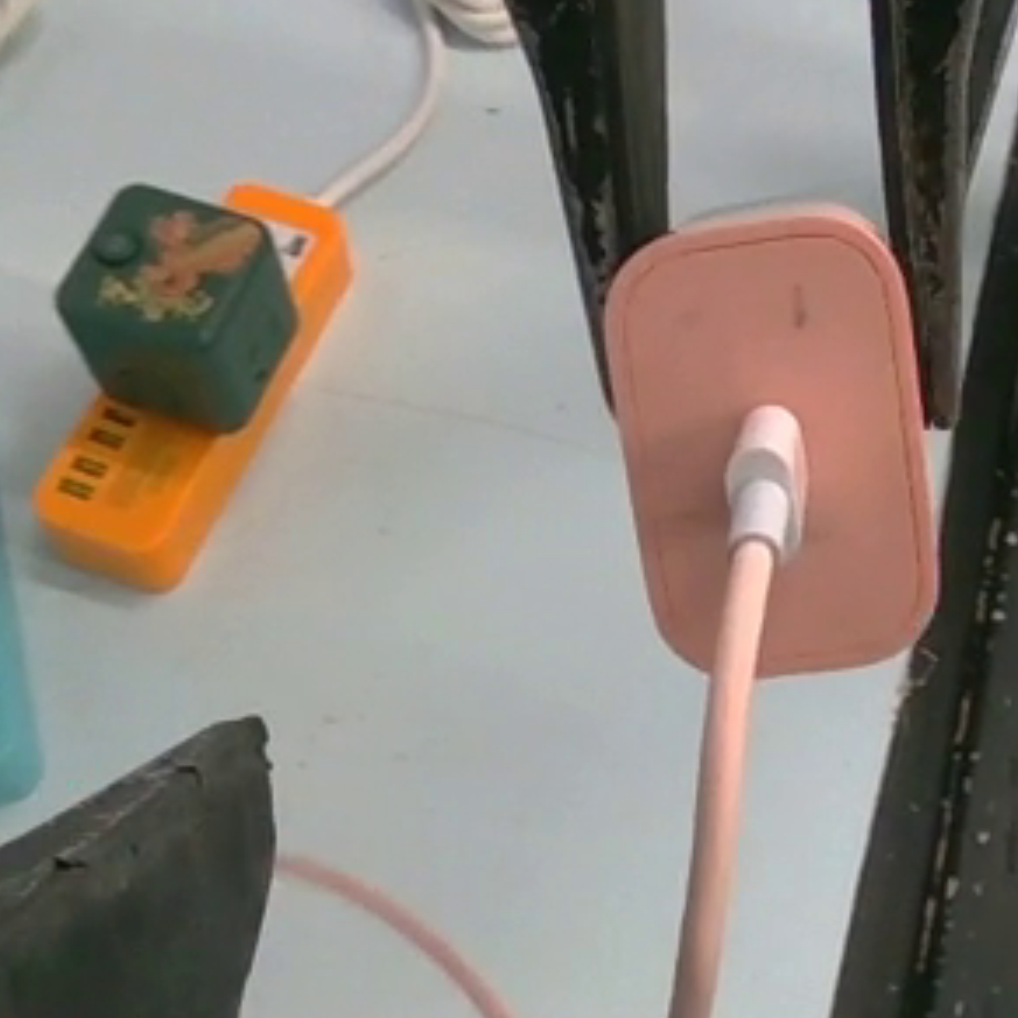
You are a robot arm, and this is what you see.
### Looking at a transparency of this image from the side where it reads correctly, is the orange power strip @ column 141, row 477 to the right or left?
left

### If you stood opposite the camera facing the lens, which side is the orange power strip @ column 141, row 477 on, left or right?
right

